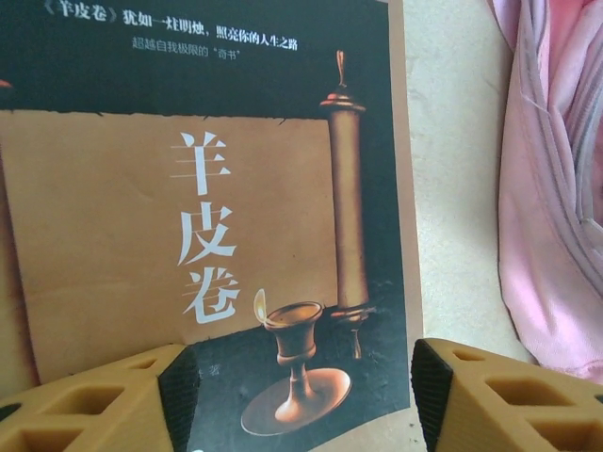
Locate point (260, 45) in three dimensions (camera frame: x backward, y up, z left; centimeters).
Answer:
(-10.0, 4.9, 1.0)

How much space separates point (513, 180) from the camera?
179mm

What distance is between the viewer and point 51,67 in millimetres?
75

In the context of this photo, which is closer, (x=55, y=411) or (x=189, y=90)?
(x=55, y=411)

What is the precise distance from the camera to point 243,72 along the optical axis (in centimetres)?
9.7

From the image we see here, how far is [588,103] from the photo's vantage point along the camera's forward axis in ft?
0.57

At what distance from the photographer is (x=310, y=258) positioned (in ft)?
0.37

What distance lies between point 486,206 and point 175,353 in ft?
0.54

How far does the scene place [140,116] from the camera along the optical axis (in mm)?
84

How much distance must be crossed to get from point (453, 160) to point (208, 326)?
129mm

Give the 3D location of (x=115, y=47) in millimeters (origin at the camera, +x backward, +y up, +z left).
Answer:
(-81, 39, 40)

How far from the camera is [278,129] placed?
0.342ft

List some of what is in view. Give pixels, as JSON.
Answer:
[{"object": "book", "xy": [188, 235]}]

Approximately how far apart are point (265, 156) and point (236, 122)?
0.039ft

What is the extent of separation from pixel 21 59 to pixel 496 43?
0.631 feet

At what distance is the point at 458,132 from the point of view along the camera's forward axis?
6.55 inches

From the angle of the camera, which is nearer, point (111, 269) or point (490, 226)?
point (111, 269)
